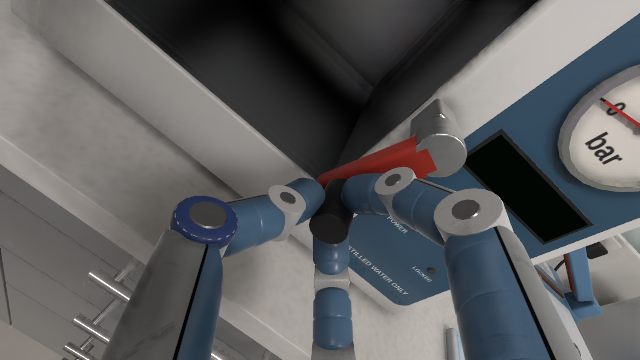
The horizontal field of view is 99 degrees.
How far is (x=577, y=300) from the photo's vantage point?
0.511m

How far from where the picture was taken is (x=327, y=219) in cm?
11.8

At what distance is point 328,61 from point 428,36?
0.426ft

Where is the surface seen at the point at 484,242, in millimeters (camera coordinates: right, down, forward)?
(39, 15, 65)

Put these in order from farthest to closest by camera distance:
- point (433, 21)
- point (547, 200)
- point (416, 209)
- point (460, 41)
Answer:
point (433, 21), point (460, 41), point (547, 200), point (416, 209)

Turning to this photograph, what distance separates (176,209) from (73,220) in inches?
11.39

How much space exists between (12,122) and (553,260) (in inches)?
37.42

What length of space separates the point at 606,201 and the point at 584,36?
9.3cm

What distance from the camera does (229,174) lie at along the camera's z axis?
0.741 ft

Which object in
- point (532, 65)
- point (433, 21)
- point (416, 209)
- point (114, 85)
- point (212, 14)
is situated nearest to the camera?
point (416, 209)

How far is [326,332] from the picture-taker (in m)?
0.116

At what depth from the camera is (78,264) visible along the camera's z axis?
330 millimetres

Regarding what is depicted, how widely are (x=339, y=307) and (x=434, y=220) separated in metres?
0.066

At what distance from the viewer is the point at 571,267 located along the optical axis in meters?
0.471

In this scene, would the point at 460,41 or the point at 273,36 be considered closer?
the point at 460,41

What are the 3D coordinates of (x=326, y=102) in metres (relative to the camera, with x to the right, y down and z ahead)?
(0.007, -0.085, 0.302)

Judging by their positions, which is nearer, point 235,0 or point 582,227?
point 582,227

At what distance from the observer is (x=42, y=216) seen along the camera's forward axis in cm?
29.0

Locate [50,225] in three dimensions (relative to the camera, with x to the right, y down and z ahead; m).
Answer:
(-0.290, 0.049, 0.298)

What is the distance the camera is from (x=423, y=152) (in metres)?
0.122

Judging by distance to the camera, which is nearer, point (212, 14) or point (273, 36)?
point (212, 14)

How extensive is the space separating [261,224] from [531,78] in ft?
0.474

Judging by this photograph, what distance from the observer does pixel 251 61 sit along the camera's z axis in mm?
252
